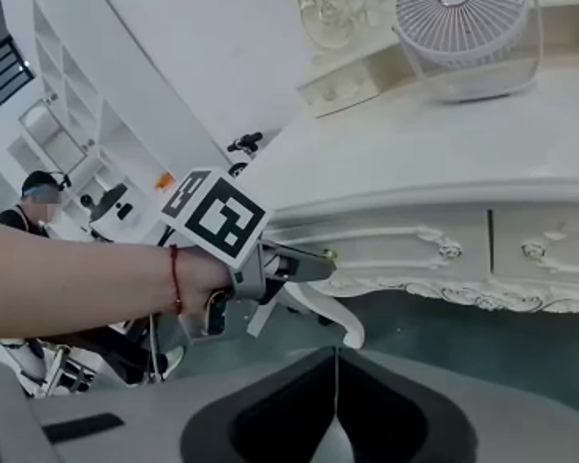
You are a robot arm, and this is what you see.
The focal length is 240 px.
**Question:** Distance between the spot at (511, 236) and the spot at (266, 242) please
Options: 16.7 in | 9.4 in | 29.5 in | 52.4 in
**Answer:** 9.4 in

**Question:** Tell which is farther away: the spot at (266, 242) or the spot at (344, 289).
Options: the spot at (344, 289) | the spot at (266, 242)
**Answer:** the spot at (344, 289)

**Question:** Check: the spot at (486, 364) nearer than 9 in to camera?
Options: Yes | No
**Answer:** No

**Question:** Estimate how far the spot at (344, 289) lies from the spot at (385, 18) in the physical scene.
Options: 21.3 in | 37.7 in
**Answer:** 21.3 in

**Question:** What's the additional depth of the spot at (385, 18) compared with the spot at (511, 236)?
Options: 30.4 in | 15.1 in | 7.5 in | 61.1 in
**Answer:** 7.5 in

